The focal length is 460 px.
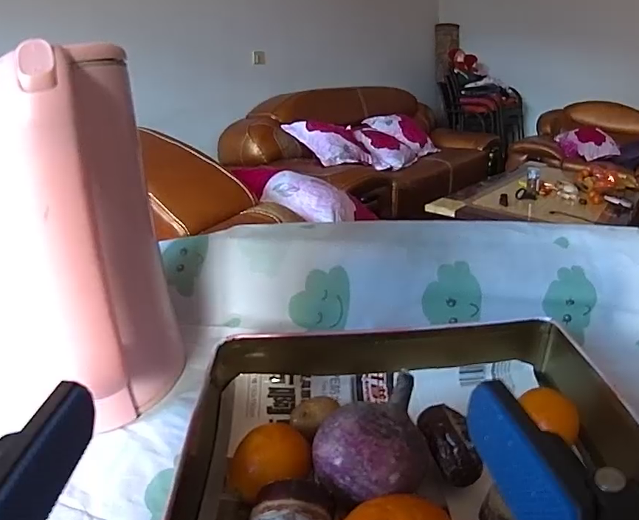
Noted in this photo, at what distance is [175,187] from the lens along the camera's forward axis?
1.11 m

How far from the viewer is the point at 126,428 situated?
0.776ft

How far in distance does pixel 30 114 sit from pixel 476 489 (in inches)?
9.85

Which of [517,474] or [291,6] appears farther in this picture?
[291,6]

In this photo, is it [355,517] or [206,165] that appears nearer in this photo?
[355,517]

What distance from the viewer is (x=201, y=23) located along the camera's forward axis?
234.6cm

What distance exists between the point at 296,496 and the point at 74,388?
10.4 cm

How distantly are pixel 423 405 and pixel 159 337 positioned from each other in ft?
0.55

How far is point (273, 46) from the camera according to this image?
2778 millimetres

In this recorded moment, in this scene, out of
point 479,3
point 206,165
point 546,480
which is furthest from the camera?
point 479,3

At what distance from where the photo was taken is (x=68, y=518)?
16.9 centimetres

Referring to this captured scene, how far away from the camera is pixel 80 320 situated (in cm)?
16.1

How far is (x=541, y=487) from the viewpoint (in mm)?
70

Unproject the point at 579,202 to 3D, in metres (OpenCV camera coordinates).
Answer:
(1.153, -0.246, 1.746)

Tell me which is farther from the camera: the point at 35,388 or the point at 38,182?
the point at 35,388

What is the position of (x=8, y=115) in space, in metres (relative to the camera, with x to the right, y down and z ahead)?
(-0.114, -0.054, 0.132)

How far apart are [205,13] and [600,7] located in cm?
353.2

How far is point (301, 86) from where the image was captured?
9.905ft

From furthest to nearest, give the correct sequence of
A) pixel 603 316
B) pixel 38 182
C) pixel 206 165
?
pixel 206 165, pixel 603 316, pixel 38 182

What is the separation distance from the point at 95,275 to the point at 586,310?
1.075ft

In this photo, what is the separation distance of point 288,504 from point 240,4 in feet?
9.68

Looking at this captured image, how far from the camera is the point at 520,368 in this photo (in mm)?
265

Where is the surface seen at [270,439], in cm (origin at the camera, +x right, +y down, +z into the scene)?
(-2.0, 7.9, 18.6)
